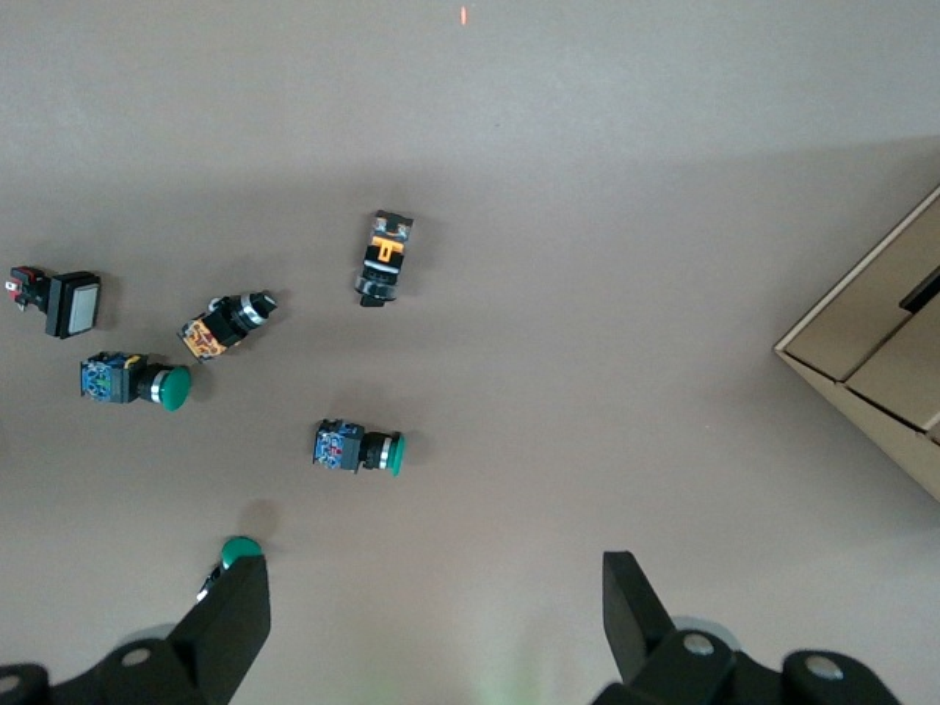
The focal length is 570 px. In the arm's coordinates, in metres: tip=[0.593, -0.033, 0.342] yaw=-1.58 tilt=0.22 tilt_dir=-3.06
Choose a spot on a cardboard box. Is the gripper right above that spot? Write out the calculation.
Cardboard box: pixel (867, 345)
Spot straight below the gripper: (447, 294)
Gap right in the picture ≈ 0.323 m
Gap up in the picture ≈ -0.030 m
Picture right, in the arm's axes = (cos(yaw), sin(yaw)) = (cos(-1.58), sin(-1.58)) = (-0.009, -1.000)
Picture up, in the arm's axes = (-sin(yaw), cos(yaw)) = (1.000, -0.009)
Move = gap right * picture right + gap up * picture up = 0.323 * (-0.009, -1.000) + (-0.030) * (1.000, -0.009) = (-0.033, -0.323) m
Goal = tip + move = (0.593, -0.033) + (-0.033, -0.323) = (0.560, -0.356) m
Distance to move = sqrt((-0.033)^2 + (-0.323)^2) = 0.325 m
Lined up (within 0.02 m)? 0.325 >= 0.02, so no
